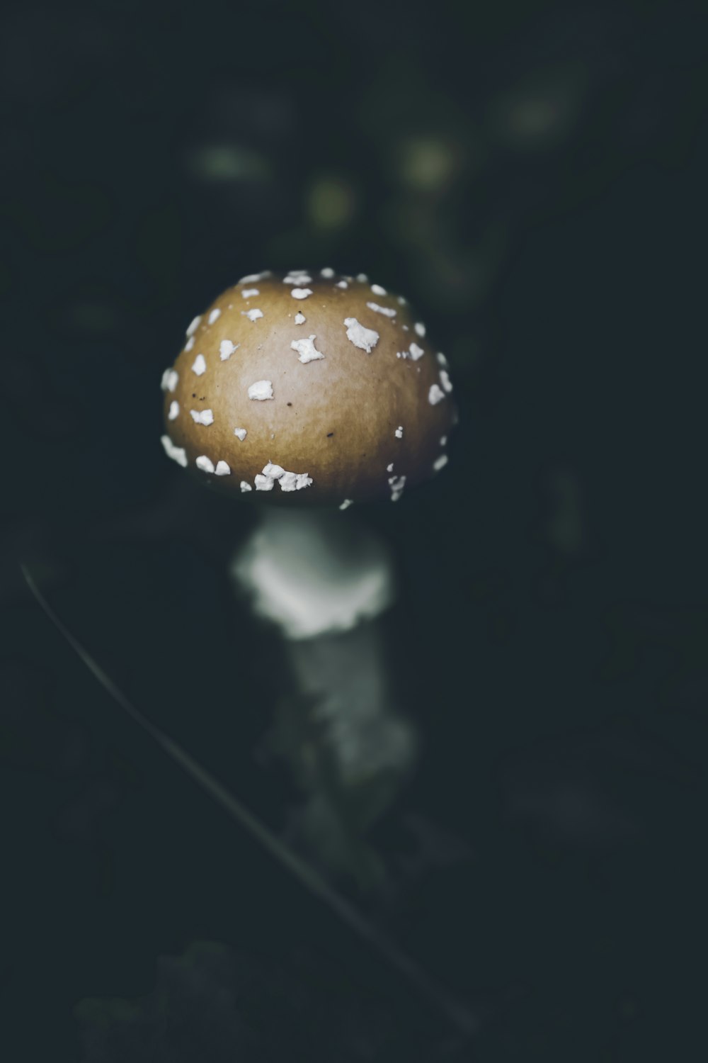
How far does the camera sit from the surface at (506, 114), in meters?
Roughly 0.139 meters

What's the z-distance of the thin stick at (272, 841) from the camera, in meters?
Roughly 0.159 meters

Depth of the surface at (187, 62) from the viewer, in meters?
Roughly 0.136 meters

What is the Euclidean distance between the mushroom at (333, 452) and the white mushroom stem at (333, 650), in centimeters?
Roughly 5.3 centimeters

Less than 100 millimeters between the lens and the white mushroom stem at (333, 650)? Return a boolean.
False

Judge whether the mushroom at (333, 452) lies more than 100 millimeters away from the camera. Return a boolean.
True

